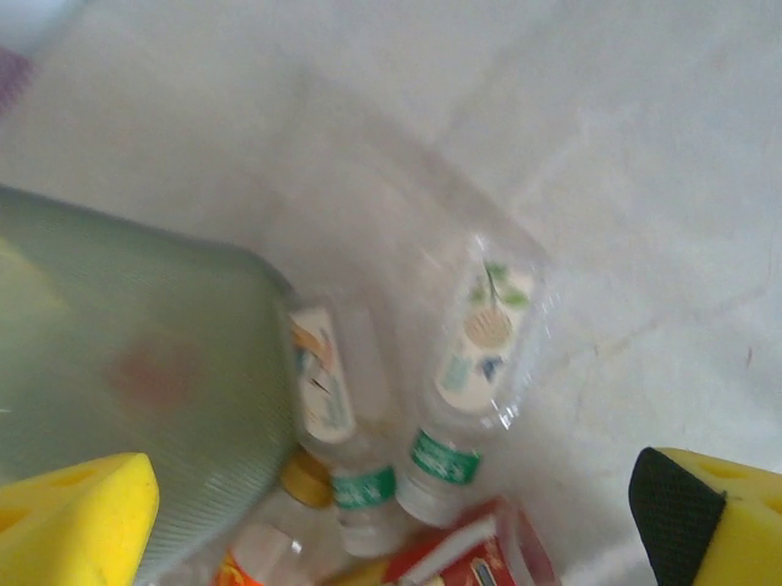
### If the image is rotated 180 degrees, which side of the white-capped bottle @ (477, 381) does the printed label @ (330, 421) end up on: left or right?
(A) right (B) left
(A) right

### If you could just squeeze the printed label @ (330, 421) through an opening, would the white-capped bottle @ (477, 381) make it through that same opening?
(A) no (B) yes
(A) no

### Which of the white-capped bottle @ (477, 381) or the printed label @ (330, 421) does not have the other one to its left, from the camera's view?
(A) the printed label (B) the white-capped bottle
(A) the printed label

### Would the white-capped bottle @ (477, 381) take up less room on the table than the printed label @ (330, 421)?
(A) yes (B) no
(B) no

